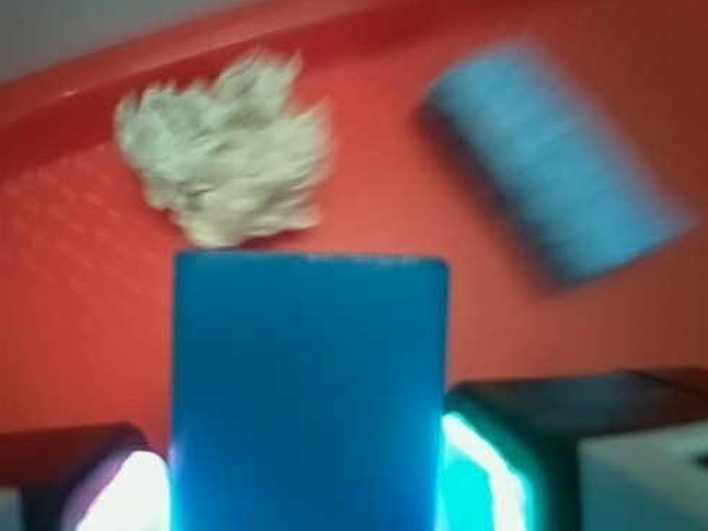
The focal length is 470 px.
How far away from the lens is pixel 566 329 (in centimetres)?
13.9

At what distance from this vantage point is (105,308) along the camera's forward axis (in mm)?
123

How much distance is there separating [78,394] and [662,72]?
208 millimetres

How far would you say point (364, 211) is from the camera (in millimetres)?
138

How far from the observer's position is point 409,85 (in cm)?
14.7

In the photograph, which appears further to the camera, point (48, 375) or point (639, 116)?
point (639, 116)

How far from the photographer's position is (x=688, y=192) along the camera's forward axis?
153 millimetres

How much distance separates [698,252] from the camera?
150 mm

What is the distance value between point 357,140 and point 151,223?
0.212ft

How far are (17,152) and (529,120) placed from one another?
143 mm

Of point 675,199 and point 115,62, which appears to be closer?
point 115,62

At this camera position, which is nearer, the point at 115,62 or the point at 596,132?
the point at 115,62

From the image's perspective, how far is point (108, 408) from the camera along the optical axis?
0.390ft

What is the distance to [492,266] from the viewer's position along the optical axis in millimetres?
140

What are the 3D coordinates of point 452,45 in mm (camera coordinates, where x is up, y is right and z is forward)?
(69, 31, 152)

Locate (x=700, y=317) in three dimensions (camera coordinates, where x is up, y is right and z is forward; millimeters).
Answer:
(-15, 105, 146)

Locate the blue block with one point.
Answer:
[310,427]

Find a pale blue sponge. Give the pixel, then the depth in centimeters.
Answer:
[552, 175], 13.0 centimeters
